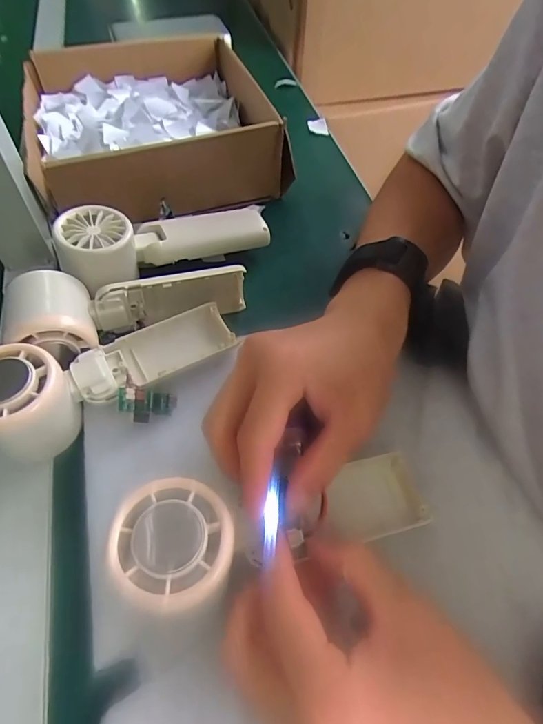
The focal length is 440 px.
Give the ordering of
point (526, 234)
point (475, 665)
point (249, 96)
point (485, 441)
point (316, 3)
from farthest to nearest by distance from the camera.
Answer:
point (316, 3), point (249, 96), point (485, 441), point (526, 234), point (475, 665)

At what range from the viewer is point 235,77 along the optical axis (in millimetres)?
478

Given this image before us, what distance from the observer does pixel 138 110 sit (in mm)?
427

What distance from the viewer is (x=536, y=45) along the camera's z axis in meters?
0.235

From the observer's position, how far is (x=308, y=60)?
0.711m

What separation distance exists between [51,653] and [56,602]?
23 millimetres

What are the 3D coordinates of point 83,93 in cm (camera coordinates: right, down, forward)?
(-18.8, -26.8, 43.7)

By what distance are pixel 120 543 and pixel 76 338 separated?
143 mm

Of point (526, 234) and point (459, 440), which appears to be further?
point (459, 440)

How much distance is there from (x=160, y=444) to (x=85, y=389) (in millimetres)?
57

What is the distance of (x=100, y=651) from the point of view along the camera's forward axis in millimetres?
216

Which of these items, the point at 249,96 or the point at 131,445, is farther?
the point at 249,96

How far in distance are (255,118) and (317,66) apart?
1.165 ft

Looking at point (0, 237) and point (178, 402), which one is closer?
point (178, 402)

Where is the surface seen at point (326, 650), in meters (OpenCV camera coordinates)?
(0.020, 0.104, 0.158)

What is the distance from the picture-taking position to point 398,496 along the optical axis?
259mm

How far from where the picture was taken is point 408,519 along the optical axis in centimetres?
25.0

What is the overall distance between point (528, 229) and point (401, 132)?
23.23 inches

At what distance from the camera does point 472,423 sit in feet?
0.901

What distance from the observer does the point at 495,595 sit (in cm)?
22.7

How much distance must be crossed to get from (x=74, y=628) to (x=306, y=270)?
11.64 inches

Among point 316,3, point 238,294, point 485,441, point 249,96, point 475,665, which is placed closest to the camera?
point 475,665

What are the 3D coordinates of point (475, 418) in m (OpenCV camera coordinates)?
(0.128, 0.035, 0.275)
